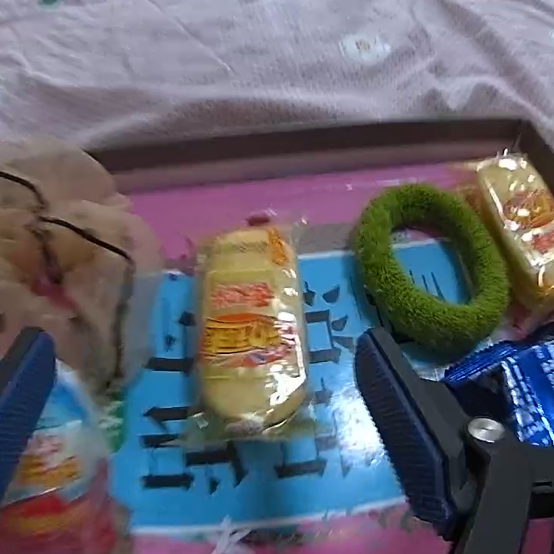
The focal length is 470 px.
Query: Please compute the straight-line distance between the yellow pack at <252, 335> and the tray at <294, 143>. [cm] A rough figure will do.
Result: 11 cm
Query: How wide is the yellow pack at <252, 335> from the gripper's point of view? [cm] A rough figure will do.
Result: 4 cm
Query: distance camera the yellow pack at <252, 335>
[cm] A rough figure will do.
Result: 16 cm
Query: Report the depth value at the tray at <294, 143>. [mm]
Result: 235 mm
